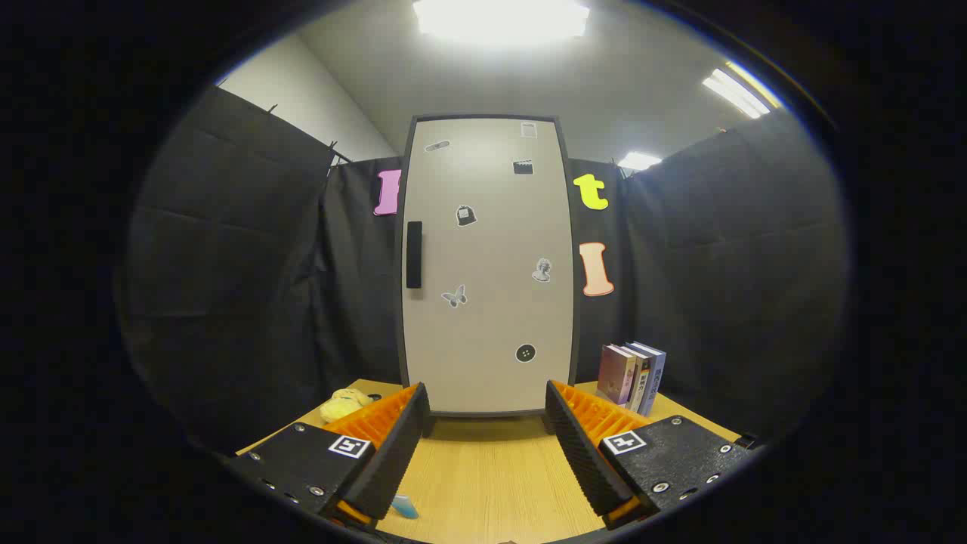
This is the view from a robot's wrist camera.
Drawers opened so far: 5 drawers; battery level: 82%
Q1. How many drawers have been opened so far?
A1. 5 drawers

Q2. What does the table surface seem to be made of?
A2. It seems to be made of light-coloured wood or a wood-look material.

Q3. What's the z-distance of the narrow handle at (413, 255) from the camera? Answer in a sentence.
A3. The narrow handle at (413, 255) has a depth from the camera of 44.1cm.

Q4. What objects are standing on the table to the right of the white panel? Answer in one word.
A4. Books

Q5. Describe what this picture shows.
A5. A two-fingered gripper with orange inner pads points at a pale door-like panel dotted with stickers, with dark curtains around it, colourful letter shapes on both sides and some books on the table.

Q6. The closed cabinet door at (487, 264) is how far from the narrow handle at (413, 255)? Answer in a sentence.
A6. As the crow flies, the narrow handle at (413, 255) to the closed cabinet door at (487, 264) is 14.0cm.

